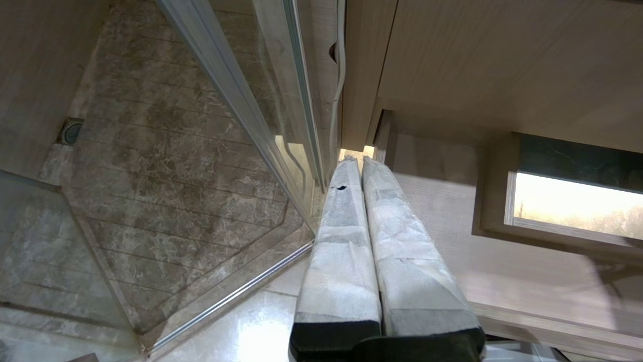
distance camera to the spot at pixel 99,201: 40.8 inches
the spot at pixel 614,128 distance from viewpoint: 21.1 inches
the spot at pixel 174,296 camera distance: 37.8 inches
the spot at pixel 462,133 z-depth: 28.6 inches
